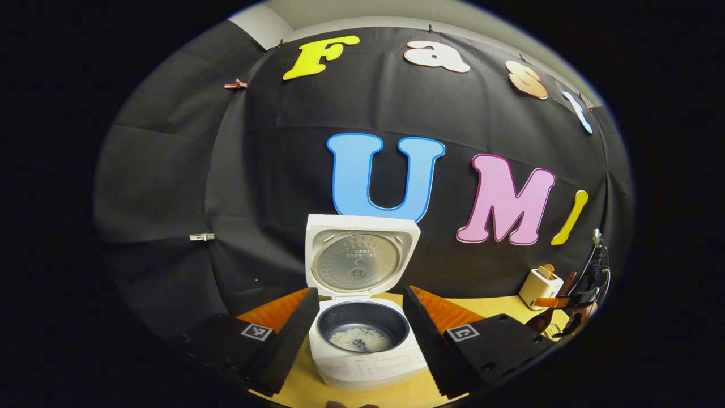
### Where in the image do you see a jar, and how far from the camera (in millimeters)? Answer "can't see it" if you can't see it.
can't see it

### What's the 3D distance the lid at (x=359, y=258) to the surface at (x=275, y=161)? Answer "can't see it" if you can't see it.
467 mm

